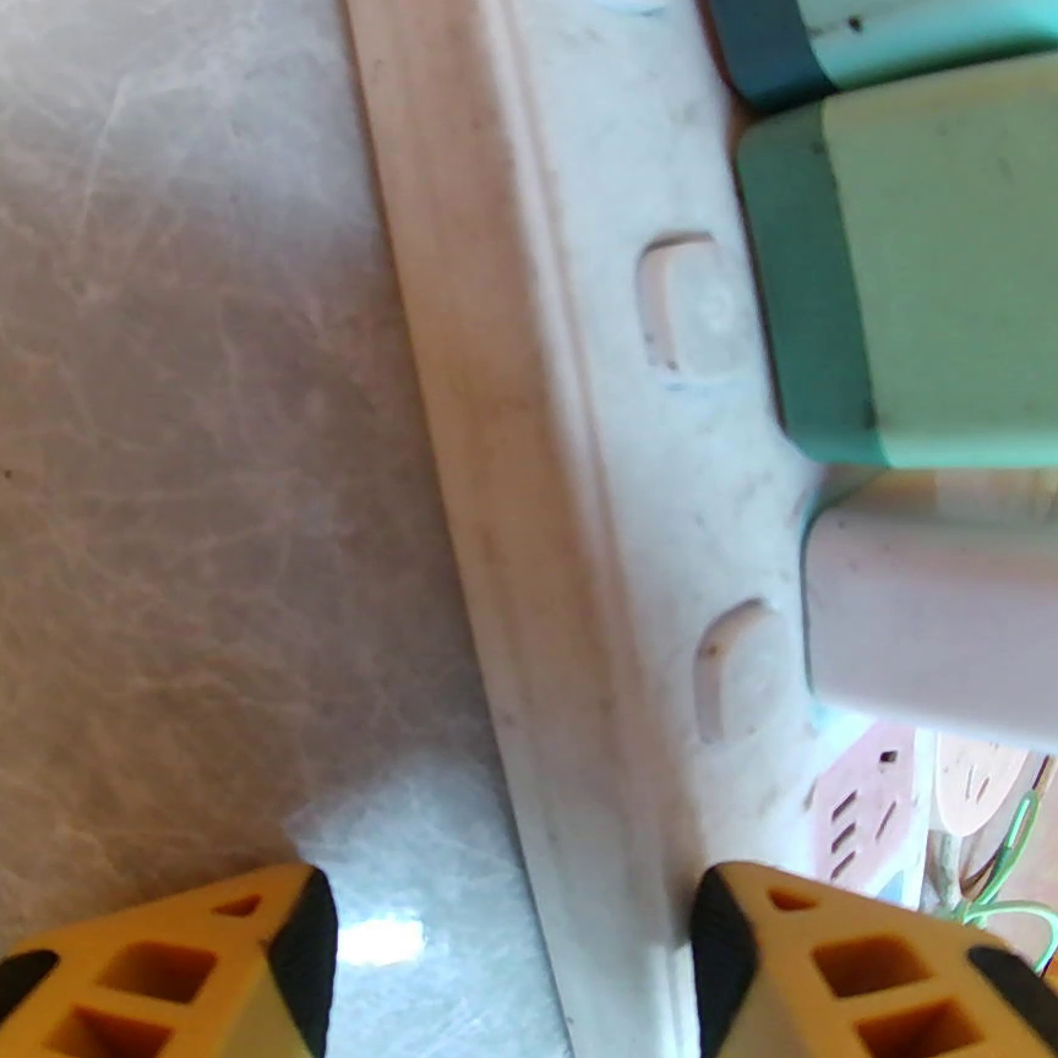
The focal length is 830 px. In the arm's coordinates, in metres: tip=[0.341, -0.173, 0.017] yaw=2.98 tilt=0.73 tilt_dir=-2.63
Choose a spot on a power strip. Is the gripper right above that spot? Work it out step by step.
Power strip: pixel (572, 508)
Going straight down, the gripper lands at: (402, 827)
Error right in the image ≈ 0.002 m
Error up in the image ≈ 0.044 m
Image right, in the arm's axes = (cos(yaw), sin(yaw)) = (cos(2.98), sin(2.98)) = (-0.987, 0.161)
Image up, in the arm's axes = (-sin(yaw), cos(yaw)) = (-0.161, -0.987)
Move = error right * image right + error up * image up = 0.002 * (-0.987, 0.161) + 0.044 * (-0.161, -0.987) = (-0.009, -0.043) m
Target = tip + move = (0.341, -0.173) + (-0.009, -0.043) = (0.332, -0.216) m
Distance to move = sqrt((-0.009)^2 + (-0.043)^2) = 0.044 m
Lined up (within 0.02 m)? 0.044 >= 0.02, so no
